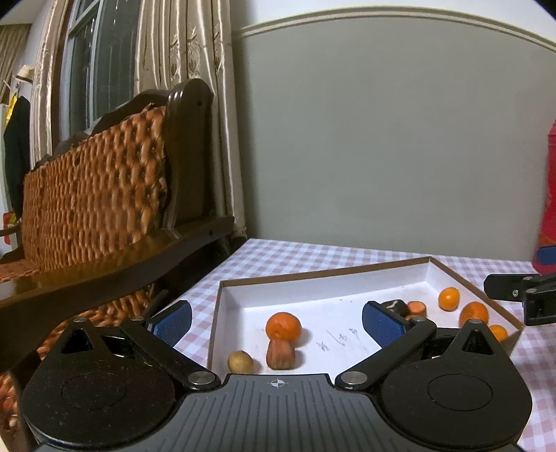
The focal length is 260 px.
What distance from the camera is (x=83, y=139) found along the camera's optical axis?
0.712 m

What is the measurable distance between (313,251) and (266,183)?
0.699 ft

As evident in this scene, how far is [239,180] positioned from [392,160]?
0.356 meters

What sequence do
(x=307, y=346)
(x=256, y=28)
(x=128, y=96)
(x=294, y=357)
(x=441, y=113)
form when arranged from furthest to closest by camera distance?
1. (x=128, y=96)
2. (x=256, y=28)
3. (x=441, y=113)
4. (x=307, y=346)
5. (x=294, y=357)

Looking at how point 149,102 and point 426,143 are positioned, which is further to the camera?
point 149,102

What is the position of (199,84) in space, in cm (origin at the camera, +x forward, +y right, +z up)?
(49.6, -17.7, 35.2)

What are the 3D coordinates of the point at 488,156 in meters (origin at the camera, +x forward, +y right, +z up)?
(0.397, 0.447, 0.176)

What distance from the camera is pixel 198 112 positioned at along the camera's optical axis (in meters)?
0.519

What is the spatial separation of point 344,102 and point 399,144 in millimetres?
148

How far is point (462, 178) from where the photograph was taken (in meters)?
0.439

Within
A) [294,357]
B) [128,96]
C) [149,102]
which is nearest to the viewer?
[294,357]

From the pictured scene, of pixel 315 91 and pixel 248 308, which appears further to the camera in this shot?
pixel 315 91

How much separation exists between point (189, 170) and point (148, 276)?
259 mm

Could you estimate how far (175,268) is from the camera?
48.0 cm

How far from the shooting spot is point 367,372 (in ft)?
0.206

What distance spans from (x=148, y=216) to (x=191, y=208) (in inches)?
3.79

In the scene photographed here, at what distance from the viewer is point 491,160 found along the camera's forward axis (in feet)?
1.296

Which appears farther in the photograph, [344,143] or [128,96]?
[128,96]

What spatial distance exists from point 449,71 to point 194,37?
2.012 feet

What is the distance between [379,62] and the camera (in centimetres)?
42.9

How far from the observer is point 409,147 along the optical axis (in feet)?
1.540

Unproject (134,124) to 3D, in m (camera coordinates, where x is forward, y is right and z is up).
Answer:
(0.518, -0.349, 0.279)

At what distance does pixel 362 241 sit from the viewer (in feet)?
1.892
